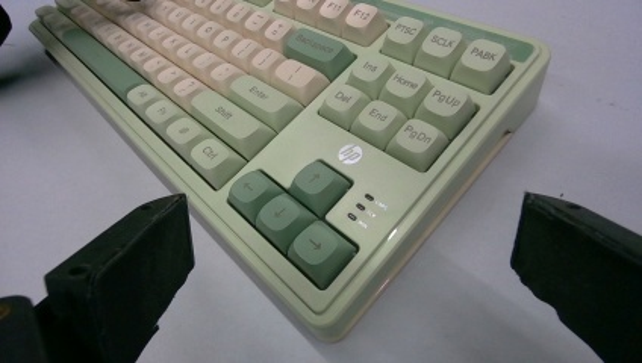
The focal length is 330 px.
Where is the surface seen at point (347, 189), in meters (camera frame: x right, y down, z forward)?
(0.010, 0.003, 0.125)

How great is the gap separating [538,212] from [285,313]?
9.2 cm

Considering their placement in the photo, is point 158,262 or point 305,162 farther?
point 305,162

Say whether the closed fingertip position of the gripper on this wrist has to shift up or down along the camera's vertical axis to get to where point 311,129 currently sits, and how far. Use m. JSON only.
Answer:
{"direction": "up", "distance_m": 0.029}

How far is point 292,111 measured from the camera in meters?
0.152

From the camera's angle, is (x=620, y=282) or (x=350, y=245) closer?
(x=620, y=282)

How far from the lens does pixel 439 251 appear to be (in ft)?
0.433

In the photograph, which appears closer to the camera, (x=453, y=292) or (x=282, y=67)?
(x=453, y=292)

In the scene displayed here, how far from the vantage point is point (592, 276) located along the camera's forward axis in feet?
0.215

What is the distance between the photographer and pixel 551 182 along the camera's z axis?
140 millimetres

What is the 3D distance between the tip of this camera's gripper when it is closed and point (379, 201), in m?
0.014

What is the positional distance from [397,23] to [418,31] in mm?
12

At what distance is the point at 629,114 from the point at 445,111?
9.8 centimetres

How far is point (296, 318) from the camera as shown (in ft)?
0.408

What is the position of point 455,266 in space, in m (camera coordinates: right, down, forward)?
(0.052, 0.033, 0.128)

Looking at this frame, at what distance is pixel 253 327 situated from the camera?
0.406ft

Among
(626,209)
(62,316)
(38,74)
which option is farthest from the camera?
(38,74)

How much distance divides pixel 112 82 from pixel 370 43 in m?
0.151

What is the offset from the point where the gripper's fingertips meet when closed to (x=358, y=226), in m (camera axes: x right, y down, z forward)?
(0.004, 0.009, 0.003)

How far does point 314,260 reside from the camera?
107 mm

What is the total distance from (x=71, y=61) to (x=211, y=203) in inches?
7.33

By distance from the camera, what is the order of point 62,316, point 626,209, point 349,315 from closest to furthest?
point 62,316 → point 349,315 → point 626,209

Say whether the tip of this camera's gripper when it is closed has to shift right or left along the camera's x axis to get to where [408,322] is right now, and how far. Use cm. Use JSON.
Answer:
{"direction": "right", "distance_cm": 2.3}

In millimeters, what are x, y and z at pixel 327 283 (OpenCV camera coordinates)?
(2, 34, 109)

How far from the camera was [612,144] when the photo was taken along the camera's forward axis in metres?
0.145

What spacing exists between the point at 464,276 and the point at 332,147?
0.235 feet

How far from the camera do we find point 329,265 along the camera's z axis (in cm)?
10.8
